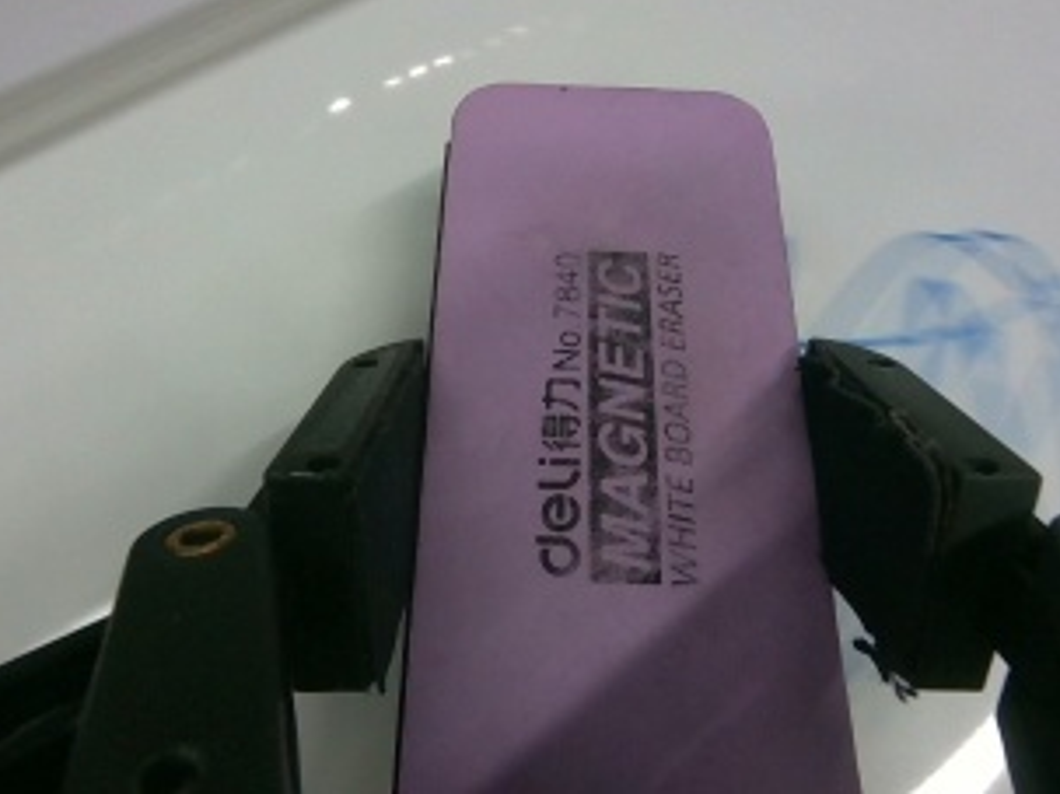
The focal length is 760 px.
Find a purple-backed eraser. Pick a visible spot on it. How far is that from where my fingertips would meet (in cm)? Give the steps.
Where the fingertips would meet: at (607, 425), depth: about 11.4 cm
Purple-backed eraser: at (627, 652), depth: about 7.8 cm
Forward = object depth - fingertip depth = 7.8 - 11.4 = -3.6 cm
Right of the fingertips: about -0.1 cm
Down from the fingertips: about 2.1 cm
Total distance = sqrt(forward^2 + right^2 + down^2) = sqrt((-3.6)^2 + (-0.1)^2 + 2.1^2) = 4.2 cm
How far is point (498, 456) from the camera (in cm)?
8.5
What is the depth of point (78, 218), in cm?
14.0
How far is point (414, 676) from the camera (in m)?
0.076
